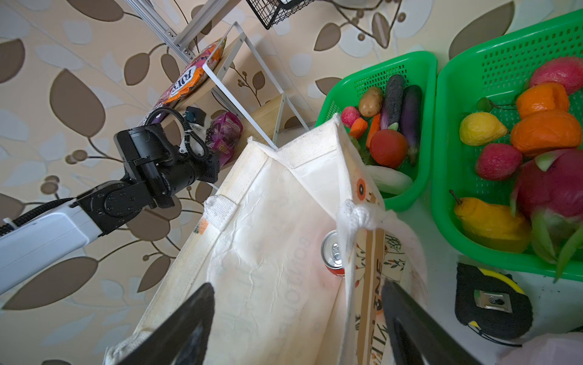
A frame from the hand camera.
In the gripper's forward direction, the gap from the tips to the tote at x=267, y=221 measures 16.4 cm.
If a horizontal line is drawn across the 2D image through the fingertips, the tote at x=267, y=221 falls above it.
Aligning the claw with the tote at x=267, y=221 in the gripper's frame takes 4.0 cm to the left and 8.8 cm down.
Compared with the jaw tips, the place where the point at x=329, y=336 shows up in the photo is lower.
